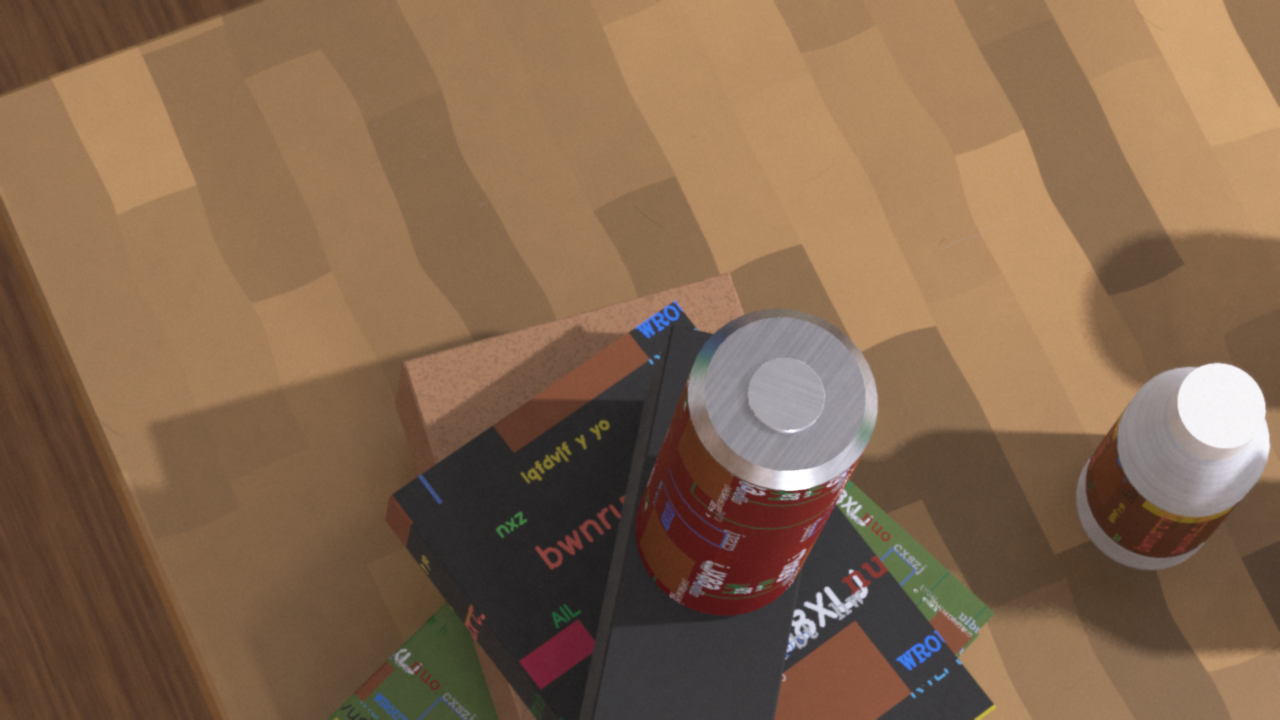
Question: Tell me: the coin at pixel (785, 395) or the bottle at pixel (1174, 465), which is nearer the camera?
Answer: The closer one is the coin.

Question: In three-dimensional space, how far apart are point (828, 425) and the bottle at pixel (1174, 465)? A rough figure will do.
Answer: Looks like 0.3 meters.

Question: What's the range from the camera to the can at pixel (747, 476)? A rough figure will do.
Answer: About 1.1 meters from the camera.

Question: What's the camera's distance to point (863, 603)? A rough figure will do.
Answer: The depth is 1.3 meters.

